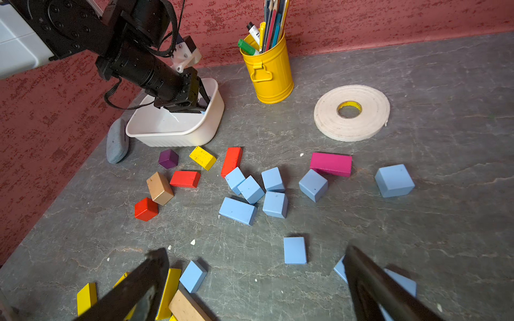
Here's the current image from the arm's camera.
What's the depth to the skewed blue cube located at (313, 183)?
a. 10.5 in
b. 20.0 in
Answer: a.
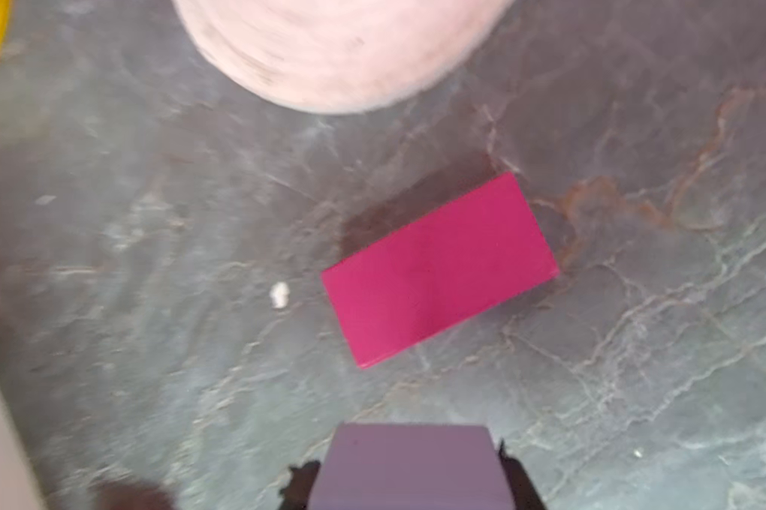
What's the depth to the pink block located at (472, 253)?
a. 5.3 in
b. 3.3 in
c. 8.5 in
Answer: a.
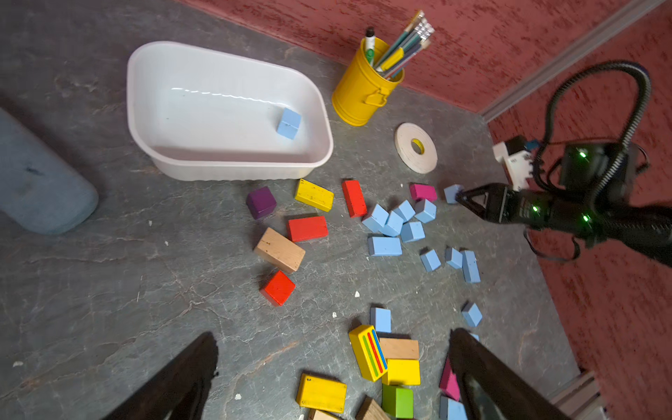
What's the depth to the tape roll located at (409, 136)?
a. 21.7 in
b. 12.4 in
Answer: a.
